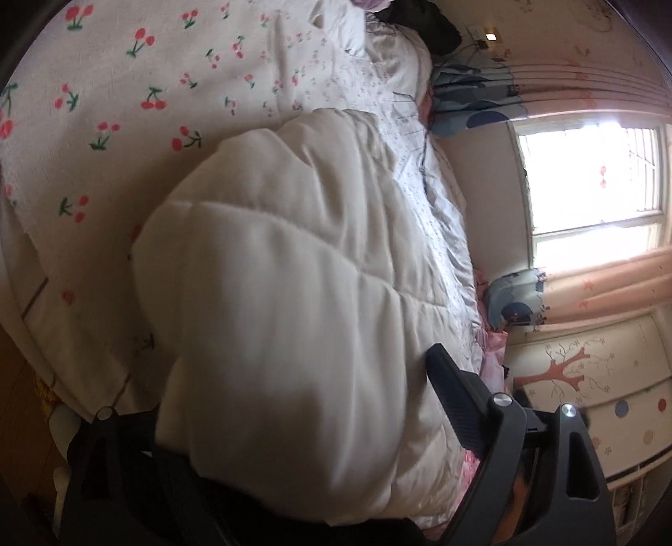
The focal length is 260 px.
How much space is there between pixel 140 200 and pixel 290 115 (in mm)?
162

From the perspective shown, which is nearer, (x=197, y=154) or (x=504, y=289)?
(x=197, y=154)

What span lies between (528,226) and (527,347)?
1.008 meters

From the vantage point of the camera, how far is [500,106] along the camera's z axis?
69.2 centimetres

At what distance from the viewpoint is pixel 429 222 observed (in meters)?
0.705

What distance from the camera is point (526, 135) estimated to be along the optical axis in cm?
91.5

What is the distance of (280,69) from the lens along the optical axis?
15.5cm

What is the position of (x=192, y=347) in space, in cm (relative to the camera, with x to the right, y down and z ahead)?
(-3.9, 1.8, 6.2)

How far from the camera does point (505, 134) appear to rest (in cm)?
83.7

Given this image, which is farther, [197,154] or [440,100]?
[440,100]

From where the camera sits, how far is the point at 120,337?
69mm

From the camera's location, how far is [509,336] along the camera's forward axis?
1570 millimetres

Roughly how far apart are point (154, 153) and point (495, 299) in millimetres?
1575

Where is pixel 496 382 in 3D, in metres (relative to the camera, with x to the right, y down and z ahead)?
(0.765, 0.476, 1.001)

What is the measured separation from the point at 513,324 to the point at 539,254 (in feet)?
1.608

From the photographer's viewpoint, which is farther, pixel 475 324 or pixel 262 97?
pixel 475 324

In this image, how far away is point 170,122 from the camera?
3.20 inches
